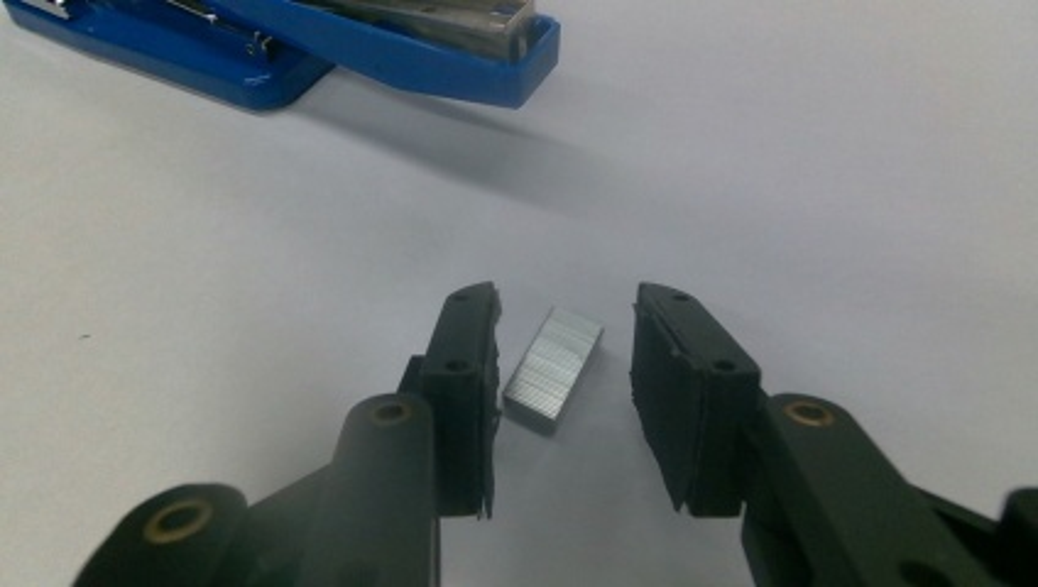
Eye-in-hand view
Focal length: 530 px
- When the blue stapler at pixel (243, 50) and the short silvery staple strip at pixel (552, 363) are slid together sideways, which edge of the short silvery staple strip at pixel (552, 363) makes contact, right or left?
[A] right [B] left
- [B]
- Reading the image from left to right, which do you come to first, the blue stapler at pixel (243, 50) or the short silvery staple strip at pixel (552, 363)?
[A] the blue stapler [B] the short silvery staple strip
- [A]
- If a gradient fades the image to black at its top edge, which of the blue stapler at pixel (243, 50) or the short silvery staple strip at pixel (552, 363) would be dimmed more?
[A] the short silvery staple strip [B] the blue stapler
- [B]
